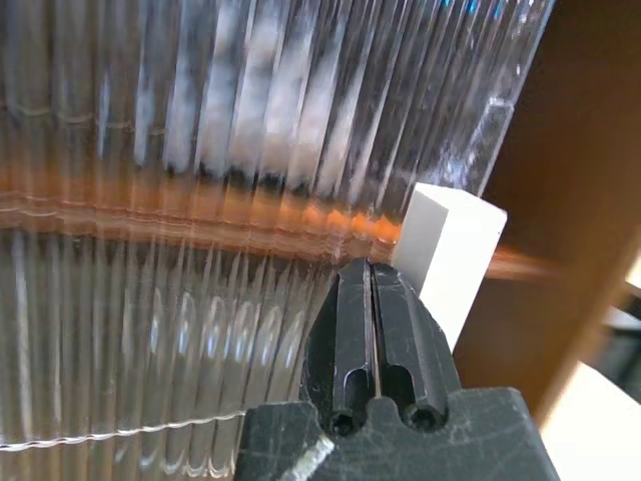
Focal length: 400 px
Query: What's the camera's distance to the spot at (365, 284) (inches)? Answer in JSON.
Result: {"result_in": 3.6}
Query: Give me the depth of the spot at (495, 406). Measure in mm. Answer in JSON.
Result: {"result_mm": 59}
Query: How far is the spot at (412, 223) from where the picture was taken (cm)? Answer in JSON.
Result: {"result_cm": 10.7}
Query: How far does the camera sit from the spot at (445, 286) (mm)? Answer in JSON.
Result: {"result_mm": 99}
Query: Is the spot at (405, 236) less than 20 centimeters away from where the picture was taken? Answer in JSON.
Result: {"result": true}
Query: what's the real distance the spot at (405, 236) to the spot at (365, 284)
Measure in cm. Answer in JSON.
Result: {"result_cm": 2.5}
